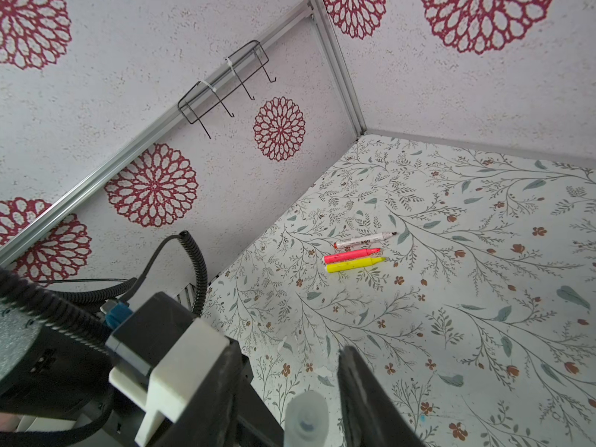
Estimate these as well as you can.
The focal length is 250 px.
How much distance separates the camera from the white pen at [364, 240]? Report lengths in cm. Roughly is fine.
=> ~53 cm.
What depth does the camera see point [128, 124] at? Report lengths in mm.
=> ~547 mm.
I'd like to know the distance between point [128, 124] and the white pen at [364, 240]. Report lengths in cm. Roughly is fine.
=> ~58 cm.
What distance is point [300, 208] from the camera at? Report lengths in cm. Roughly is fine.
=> ~72 cm.
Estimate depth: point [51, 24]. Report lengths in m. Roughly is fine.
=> ~0.44 m.
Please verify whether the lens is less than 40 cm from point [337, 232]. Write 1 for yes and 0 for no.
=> 0
